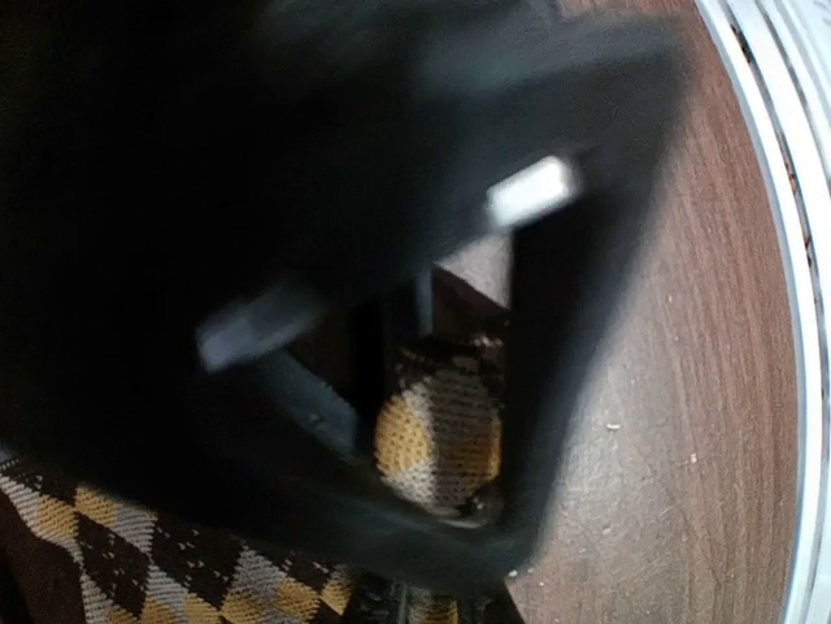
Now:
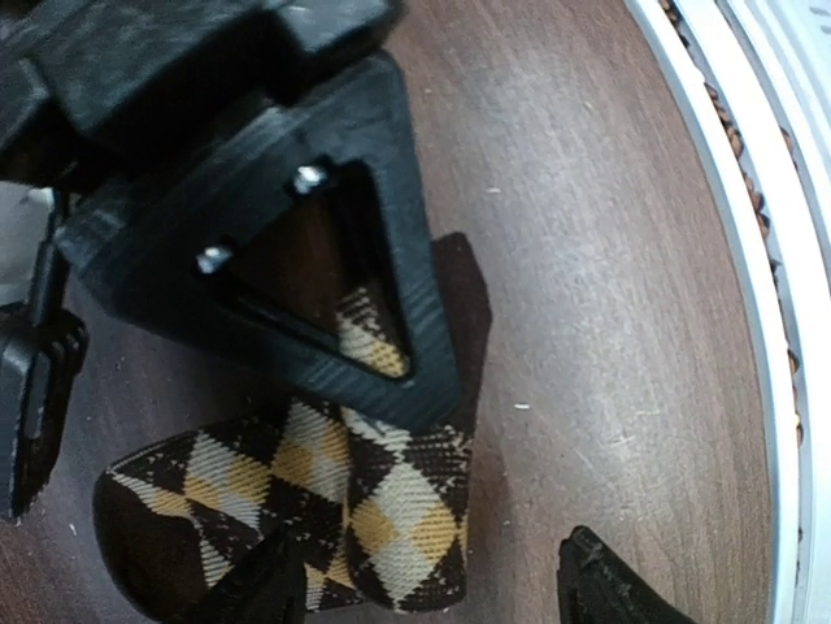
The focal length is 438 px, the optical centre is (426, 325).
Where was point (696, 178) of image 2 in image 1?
[764, 209]
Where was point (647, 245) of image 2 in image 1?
[726, 265]
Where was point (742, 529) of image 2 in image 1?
[771, 543]
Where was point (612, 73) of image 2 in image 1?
[701, 95]
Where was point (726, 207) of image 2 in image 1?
[784, 239]
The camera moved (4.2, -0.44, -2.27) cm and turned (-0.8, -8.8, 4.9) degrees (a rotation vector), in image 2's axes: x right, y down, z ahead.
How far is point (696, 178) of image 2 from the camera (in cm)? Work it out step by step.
Same point in image 1: (764, 209)
Lens distortion: too large to triangulate
Depth ≈ 12.2 cm
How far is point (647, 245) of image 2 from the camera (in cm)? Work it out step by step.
Same point in image 1: (726, 265)
Lens distortion: too large to triangulate
Depth ≈ 12.4 cm
